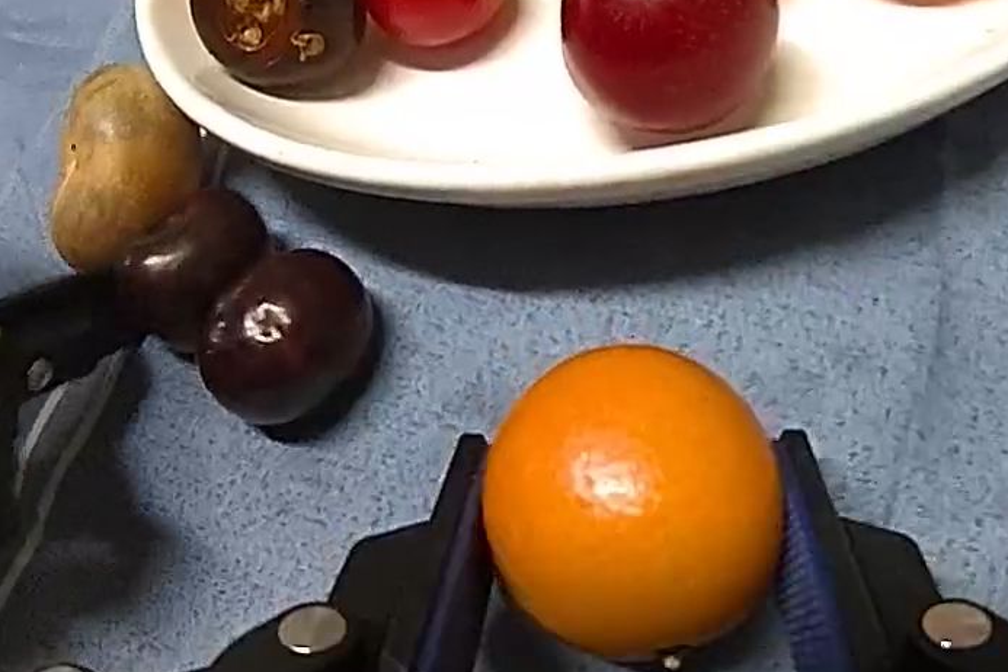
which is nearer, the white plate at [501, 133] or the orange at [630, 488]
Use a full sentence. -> In the depth comparison of the white plate at [501, 133] and the orange at [630, 488], the closer one is the orange.
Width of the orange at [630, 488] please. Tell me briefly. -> For the orange at [630, 488], the width is 3.5 cm.
